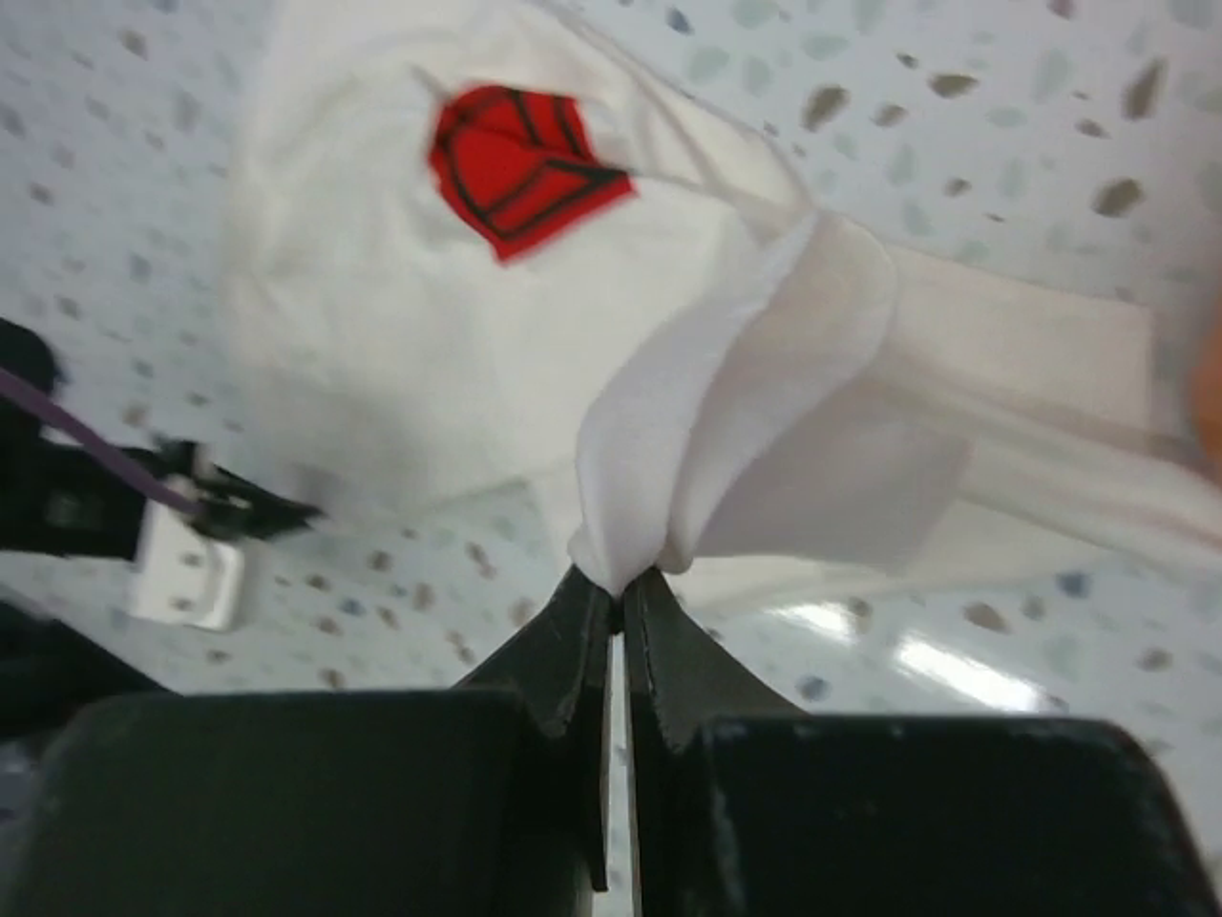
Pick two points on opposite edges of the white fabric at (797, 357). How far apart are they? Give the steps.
Actual size: about 56.6 cm
Edges: (232, 204), (1152, 454)
Size in the image = sqrt((1152 - 232)^2 + (454 - 204)^2) = 953 px
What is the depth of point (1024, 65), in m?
0.339
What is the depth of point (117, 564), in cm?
59.1
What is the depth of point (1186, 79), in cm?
31.8
